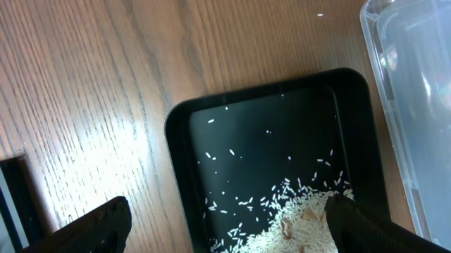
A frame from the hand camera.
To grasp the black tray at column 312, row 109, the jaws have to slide right.
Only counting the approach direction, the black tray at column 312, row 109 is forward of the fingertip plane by 158 millimeters.
